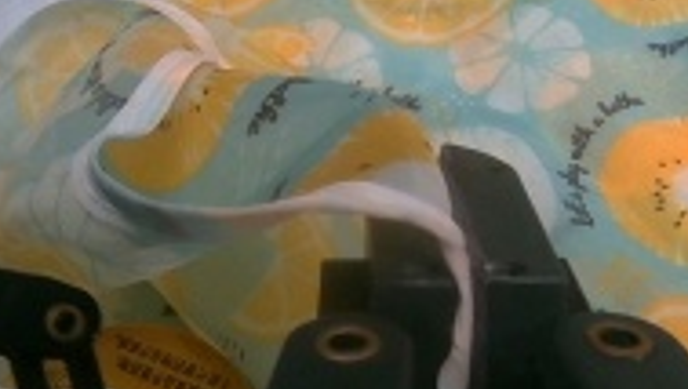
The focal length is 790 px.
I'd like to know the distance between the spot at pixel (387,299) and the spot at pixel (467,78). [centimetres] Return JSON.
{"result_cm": 16.2}
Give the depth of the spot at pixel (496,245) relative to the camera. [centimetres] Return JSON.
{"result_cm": 8.5}
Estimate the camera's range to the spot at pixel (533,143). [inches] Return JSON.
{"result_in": 8.6}
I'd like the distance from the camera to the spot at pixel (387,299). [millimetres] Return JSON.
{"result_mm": 82}
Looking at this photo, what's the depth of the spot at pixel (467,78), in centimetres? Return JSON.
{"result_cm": 23.5}
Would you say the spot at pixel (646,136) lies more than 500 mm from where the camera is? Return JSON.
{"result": false}
